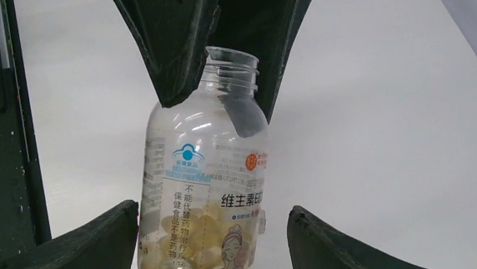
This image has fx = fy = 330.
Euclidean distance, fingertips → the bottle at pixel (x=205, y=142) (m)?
approx. 0.045 meters
